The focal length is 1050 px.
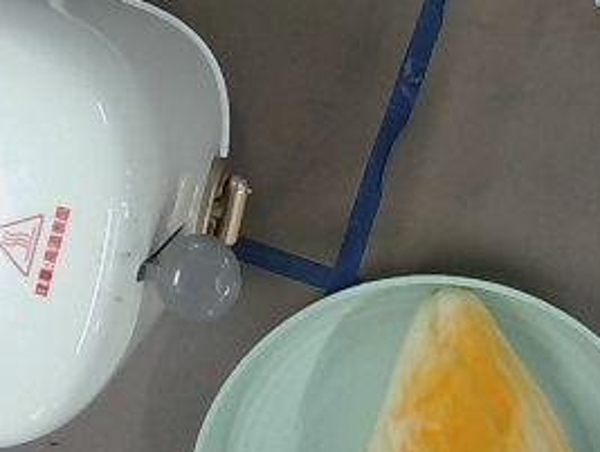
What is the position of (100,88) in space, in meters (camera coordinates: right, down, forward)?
(-0.052, -0.036, 0.273)

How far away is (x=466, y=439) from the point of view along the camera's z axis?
40.0 centimetres

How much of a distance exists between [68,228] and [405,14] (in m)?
0.194

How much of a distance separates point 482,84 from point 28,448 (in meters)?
0.249

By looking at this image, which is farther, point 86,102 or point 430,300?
point 430,300

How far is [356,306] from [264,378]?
0.049m

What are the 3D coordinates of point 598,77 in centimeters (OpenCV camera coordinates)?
(12.0, -5.9, 41.5)

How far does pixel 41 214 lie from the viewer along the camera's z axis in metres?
0.274

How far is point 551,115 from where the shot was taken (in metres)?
0.419

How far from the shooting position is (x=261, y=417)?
444 mm

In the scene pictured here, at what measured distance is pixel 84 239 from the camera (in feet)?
0.902

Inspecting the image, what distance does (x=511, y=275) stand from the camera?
433 mm

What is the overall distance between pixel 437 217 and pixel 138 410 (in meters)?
0.152

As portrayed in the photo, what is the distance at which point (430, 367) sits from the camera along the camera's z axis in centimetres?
40.3

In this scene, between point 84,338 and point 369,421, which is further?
point 369,421

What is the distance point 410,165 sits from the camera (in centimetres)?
42.7

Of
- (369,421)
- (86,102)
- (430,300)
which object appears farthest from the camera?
(369,421)

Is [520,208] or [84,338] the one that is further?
[520,208]

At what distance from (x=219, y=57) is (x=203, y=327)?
0.114 m

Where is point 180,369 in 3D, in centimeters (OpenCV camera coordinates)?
(-5.1, 6.1, 45.1)

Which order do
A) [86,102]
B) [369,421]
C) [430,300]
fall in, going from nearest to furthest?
[86,102] → [430,300] → [369,421]

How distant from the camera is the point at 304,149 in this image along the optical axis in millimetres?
428

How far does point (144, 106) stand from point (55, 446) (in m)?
0.228
